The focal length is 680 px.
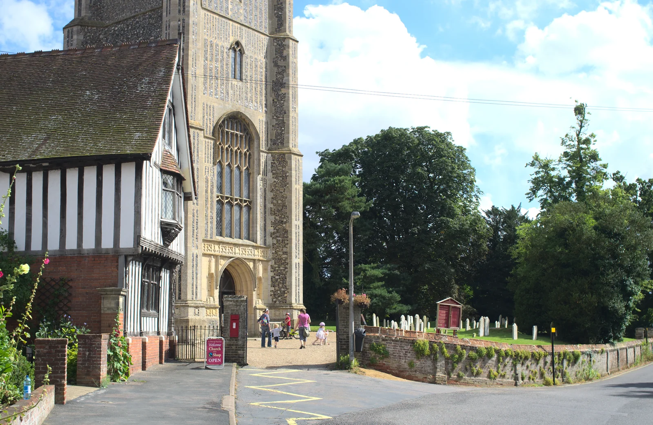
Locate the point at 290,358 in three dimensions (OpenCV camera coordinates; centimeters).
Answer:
(-124, 509, 2350)

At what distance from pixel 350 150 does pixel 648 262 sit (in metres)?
21.7

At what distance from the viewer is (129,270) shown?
16.6 meters

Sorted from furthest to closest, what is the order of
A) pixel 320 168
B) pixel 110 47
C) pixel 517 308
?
1. pixel 320 168
2. pixel 517 308
3. pixel 110 47

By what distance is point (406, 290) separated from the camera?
45.9 m

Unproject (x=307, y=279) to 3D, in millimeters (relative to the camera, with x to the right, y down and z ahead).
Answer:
(-1291, 4568, 46000)

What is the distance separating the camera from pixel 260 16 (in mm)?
35375

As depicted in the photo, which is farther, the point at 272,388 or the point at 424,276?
the point at 424,276

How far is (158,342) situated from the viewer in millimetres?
18844

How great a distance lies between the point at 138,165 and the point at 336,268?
96.5 feet

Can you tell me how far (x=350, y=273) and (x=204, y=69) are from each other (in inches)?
590

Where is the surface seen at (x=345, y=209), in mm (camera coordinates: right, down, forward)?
(1253, -175, 44625)

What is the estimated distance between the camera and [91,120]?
57.0 feet

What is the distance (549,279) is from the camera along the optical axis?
37594mm

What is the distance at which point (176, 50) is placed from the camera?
62.5 ft

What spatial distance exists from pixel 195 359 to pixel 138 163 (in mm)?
7943

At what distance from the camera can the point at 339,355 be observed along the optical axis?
21.6 m

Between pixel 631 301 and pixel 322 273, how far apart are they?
64.9ft

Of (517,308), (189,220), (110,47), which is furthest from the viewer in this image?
(517,308)

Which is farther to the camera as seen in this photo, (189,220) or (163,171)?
(189,220)

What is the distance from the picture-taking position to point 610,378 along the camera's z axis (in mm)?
31359

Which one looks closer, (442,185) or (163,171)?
(163,171)

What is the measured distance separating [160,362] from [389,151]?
3232cm
